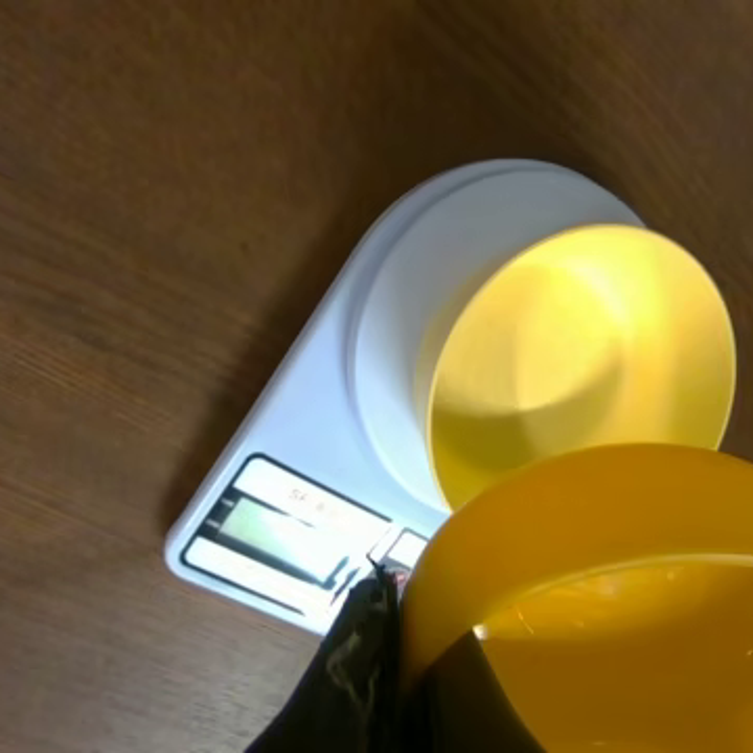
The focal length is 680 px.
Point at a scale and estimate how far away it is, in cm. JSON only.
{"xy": [316, 503], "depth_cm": 27.1}
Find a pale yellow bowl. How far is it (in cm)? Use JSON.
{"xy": [586, 362], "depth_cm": 27.3}
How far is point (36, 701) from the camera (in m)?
0.273
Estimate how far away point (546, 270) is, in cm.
25.6
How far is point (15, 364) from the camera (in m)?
0.242
